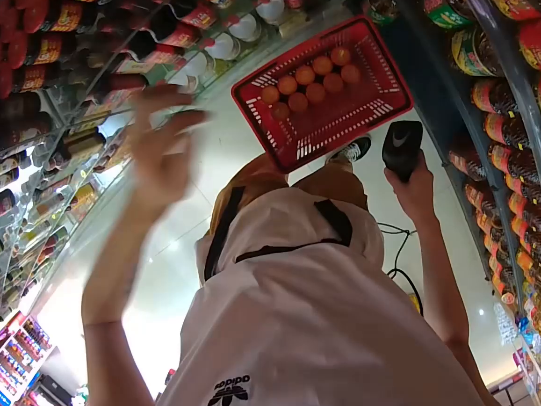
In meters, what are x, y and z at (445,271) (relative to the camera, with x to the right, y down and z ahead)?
(0.310, 0.125, 0.435)

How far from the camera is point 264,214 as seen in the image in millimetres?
508

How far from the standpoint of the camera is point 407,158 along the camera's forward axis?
466mm

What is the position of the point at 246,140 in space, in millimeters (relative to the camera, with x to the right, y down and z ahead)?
(-145, -371, 1675)

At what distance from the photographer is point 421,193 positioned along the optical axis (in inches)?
17.84

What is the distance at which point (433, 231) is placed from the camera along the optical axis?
445mm

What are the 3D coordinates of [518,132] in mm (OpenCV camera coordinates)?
(686, -195, 558)

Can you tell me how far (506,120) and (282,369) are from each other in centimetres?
87.8

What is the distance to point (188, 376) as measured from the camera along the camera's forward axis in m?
0.249

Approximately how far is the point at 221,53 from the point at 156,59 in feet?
1.135

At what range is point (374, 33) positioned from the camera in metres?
0.685

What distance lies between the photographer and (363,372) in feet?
0.686

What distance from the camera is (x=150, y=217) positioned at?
300mm

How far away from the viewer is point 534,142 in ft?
1.390
